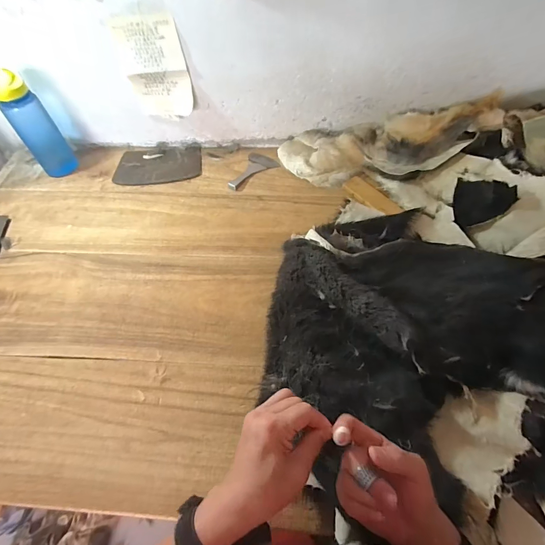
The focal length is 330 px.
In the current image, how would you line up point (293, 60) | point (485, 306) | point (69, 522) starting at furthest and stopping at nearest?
point (69, 522)
point (293, 60)
point (485, 306)

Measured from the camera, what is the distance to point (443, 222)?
62.1 centimetres

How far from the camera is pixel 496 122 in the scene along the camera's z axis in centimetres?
63.8

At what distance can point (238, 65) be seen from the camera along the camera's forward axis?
2.258 ft

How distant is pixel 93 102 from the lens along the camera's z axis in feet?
2.620

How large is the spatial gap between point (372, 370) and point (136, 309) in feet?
1.395

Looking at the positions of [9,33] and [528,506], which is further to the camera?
[9,33]

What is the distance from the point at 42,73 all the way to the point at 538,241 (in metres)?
1.052

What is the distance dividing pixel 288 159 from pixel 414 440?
62.5cm

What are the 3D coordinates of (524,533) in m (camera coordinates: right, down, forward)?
(0.306, 0.317, 0.402)

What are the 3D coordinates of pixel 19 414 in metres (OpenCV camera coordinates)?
(-0.394, 0.221, 0.516)

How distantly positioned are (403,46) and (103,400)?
2.710 feet

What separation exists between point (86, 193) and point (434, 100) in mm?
817

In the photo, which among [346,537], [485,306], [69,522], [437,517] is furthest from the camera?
[69,522]

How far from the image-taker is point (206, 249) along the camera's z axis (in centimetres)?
68.4

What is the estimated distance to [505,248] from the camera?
577 millimetres

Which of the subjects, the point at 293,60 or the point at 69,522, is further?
the point at 69,522

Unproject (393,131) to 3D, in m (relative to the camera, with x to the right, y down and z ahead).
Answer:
(0.272, -0.316, 0.745)

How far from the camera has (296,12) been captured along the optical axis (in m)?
0.612

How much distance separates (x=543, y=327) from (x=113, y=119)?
94.6 centimetres

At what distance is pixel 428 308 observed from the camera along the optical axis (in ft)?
1.473

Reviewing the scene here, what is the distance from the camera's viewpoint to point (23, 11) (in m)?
0.644

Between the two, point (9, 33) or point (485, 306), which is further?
point (9, 33)
